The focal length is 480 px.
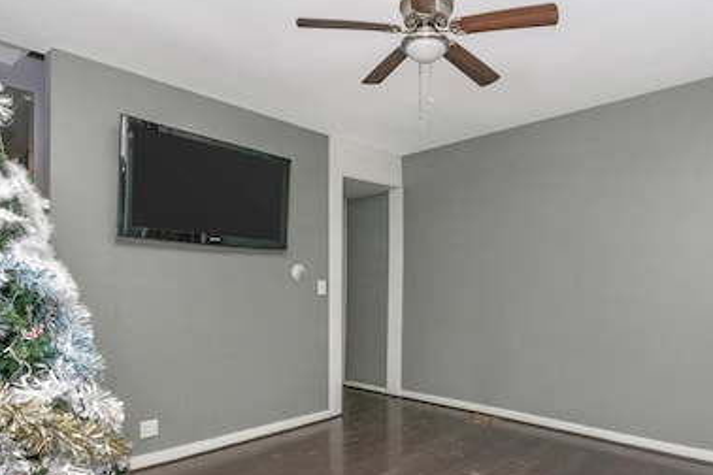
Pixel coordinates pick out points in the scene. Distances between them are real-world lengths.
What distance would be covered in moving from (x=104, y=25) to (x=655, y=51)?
3110 millimetres

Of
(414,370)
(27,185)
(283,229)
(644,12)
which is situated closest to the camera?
(27,185)

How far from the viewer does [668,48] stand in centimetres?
286

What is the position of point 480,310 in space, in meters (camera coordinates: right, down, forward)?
(1.16, 0.69, 4.33)

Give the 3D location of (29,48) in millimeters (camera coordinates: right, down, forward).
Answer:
(-1897, -1076, 3139)

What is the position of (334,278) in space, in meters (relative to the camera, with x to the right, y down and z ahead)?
(-0.18, 0.39, 4.37)

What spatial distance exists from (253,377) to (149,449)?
88 centimetres

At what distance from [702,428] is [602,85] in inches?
96.0

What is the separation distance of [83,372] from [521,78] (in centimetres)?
300

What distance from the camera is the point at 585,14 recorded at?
2.53 meters

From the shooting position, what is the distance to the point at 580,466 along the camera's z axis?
291cm

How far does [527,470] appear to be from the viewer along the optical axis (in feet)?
9.45

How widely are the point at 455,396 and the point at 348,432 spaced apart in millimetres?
1231

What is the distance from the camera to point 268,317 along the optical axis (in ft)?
12.8

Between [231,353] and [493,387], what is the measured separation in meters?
2.29

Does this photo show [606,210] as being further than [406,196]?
No

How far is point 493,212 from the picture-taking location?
171 inches

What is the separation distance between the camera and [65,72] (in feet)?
10.3

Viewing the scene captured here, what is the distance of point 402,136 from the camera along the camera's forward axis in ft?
15.1

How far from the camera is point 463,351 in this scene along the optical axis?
4426 mm

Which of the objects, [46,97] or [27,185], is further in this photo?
[46,97]

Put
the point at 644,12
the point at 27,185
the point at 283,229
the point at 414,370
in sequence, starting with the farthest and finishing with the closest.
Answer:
the point at 414,370 > the point at 283,229 > the point at 644,12 > the point at 27,185
